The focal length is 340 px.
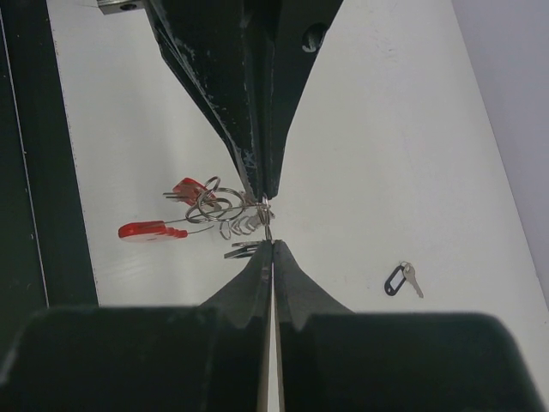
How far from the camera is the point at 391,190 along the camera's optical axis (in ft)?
1.58

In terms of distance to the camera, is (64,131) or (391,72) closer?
(64,131)

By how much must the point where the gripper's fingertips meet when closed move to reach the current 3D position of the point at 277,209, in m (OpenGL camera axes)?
(0.004, 0.019, -0.241)

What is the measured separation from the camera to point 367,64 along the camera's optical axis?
513mm

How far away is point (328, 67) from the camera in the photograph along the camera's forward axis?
474 millimetres

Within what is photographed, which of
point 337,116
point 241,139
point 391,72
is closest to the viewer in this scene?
point 241,139

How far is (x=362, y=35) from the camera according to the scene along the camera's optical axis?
52.2cm

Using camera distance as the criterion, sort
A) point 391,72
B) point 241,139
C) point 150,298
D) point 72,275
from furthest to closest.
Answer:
point 391,72 > point 150,298 > point 72,275 > point 241,139

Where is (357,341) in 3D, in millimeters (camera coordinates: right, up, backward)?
(8, -12, -31)

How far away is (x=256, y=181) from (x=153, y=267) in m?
0.22

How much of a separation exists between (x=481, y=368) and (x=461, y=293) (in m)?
0.55

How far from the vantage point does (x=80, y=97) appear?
317 mm

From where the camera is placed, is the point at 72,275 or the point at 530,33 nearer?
the point at 72,275

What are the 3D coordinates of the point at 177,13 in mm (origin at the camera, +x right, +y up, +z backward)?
(-23, 46, -78)

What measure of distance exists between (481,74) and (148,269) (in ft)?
2.28

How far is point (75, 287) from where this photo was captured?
0.939ft

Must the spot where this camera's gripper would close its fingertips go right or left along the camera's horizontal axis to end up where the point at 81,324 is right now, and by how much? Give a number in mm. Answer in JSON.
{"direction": "left", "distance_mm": 18}

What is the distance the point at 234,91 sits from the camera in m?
0.10

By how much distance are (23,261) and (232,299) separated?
27.2 centimetres

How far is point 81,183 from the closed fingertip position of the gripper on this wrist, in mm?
237

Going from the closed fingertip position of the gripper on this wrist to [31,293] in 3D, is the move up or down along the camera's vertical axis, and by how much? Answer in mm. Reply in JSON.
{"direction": "down", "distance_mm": 50}

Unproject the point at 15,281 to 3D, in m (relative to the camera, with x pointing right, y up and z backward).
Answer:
(-0.209, -0.057, -0.266)

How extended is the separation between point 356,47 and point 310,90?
0.13 m

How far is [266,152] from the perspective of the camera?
0.13 metres

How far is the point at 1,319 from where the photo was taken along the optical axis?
0.26 metres

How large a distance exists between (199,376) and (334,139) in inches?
17.49

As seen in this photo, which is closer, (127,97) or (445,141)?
(127,97)
